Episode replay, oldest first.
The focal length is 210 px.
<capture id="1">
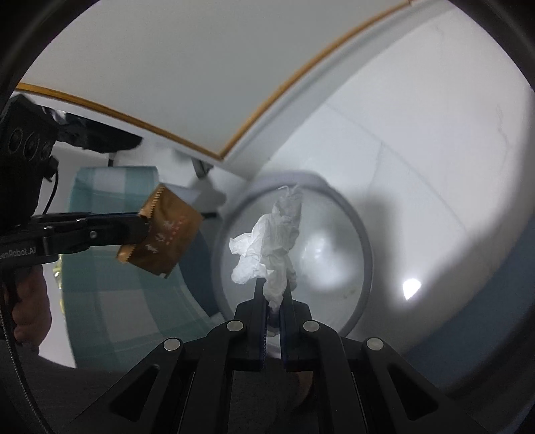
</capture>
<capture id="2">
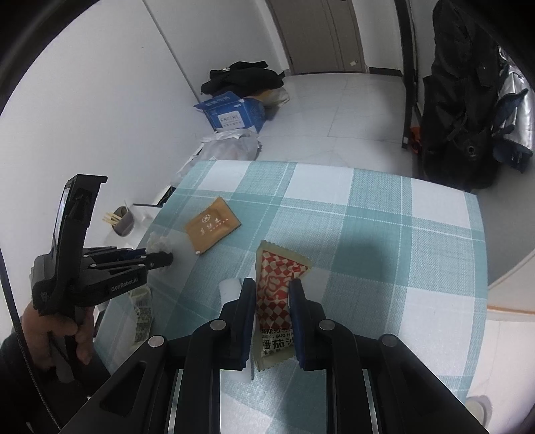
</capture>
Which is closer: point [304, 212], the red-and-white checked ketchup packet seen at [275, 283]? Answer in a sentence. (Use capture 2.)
The red-and-white checked ketchup packet seen at [275, 283] is in front.

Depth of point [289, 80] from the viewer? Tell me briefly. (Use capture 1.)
13.9in or so.

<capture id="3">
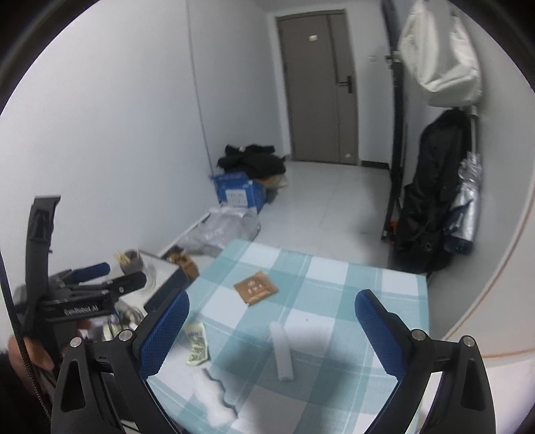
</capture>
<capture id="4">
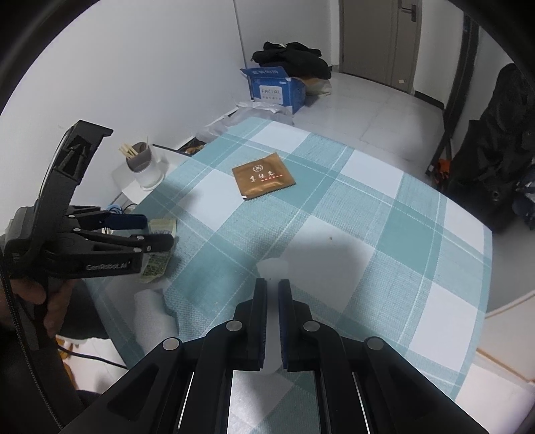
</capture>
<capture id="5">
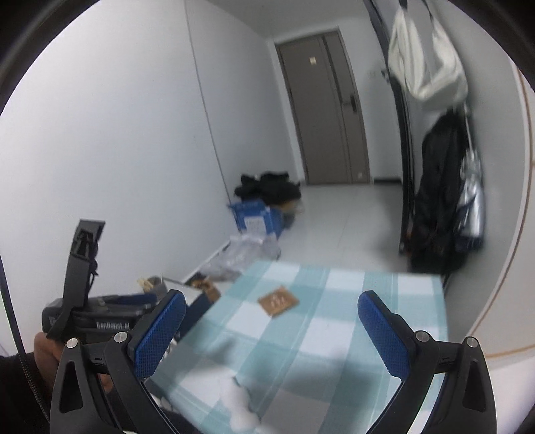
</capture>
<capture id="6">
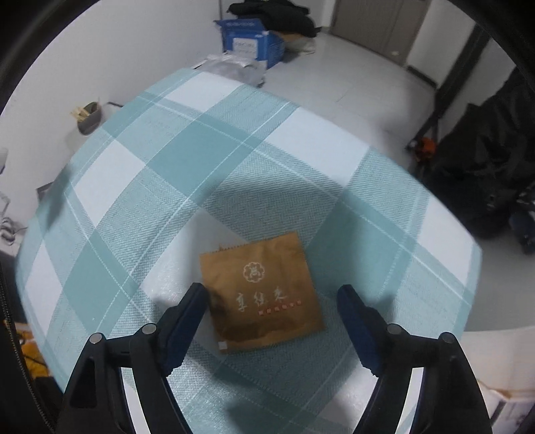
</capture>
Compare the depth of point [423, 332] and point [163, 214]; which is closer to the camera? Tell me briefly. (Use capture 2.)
point [423, 332]

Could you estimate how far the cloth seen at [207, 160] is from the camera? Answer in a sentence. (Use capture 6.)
The camera is 6.0in from the cloth seen at [207, 160].

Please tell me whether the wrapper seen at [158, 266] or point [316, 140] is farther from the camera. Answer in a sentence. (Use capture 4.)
Point [316, 140] lies farther out.

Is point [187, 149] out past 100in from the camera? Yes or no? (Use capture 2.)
No.

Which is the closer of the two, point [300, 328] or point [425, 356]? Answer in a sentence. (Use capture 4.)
Point [300, 328] is closer.

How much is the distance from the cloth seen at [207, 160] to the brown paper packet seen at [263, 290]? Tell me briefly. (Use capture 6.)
4.2in or so.

